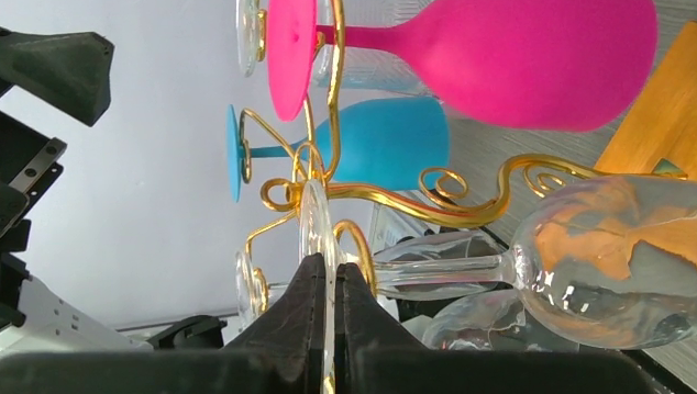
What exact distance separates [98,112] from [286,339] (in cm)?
26.3

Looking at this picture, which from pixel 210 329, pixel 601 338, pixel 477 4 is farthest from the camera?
pixel 210 329

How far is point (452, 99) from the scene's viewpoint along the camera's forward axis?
0.754ft

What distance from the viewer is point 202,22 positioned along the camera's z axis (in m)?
0.648

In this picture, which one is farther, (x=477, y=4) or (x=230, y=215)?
(x=230, y=215)

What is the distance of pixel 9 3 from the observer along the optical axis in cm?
55.7

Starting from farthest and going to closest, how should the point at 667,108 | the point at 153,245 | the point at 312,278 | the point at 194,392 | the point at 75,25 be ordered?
the point at 153,245 > the point at 75,25 > the point at 667,108 > the point at 312,278 > the point at 194,392

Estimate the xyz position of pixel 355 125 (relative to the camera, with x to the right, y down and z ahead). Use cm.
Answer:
(0.5, -5.6, 37.5)

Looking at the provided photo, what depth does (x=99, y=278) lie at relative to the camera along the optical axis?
0.738 metres

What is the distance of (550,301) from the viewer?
0.187m

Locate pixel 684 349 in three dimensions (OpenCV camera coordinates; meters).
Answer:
(0.279, 0.127, 0.391)

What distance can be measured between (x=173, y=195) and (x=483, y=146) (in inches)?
18.22

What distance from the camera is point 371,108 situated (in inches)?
15.06

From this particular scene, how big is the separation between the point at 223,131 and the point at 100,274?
30.0 centimetres

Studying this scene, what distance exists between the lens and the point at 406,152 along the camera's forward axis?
374mm

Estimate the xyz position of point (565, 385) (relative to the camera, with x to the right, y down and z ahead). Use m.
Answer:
(0.015, 0.013, 0.032)

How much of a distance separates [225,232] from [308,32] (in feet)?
2.135

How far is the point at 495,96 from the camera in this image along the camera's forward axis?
220 millimetres

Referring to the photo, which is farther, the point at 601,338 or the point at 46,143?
the point at 46,143

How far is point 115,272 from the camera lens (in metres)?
0.744

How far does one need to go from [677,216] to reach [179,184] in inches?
26.10

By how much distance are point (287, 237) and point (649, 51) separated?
27.07 inches

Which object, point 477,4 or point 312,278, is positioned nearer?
point 312,278
